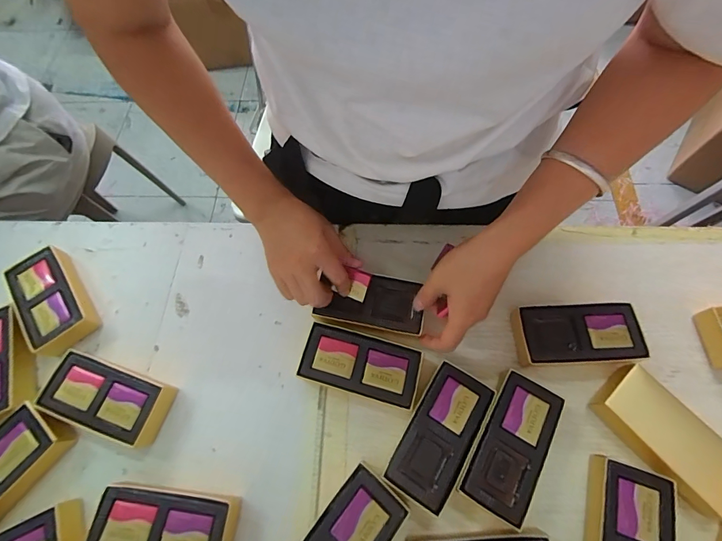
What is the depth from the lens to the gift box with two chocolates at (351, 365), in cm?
38.6
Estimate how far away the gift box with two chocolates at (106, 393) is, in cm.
38.2
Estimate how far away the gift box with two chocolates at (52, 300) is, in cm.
43.1
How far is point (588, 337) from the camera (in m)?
0.37
